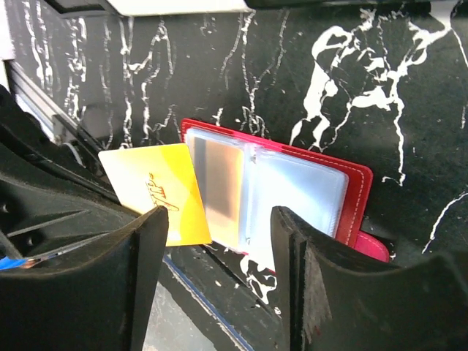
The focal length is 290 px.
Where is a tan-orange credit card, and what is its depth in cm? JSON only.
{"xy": [150, 177], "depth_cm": 17.5}
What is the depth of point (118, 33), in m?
0.280
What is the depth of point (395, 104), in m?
0.141
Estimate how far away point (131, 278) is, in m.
0.094
